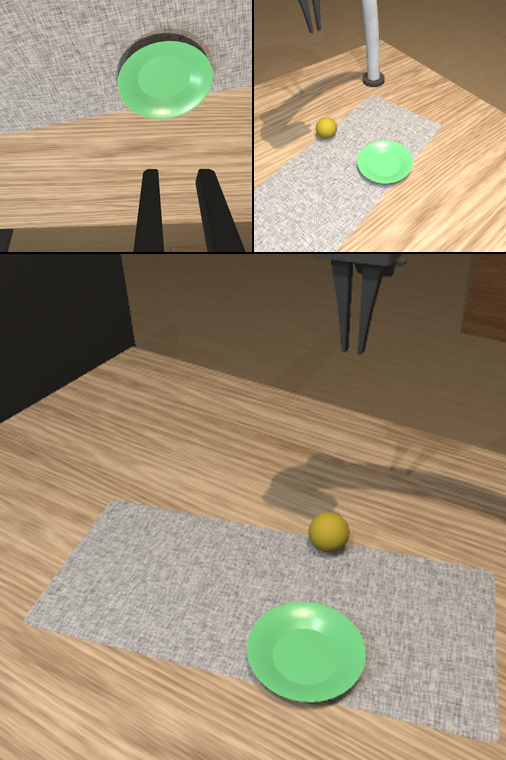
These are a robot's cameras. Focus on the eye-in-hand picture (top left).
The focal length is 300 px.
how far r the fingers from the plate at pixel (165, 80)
41.5 centimetres

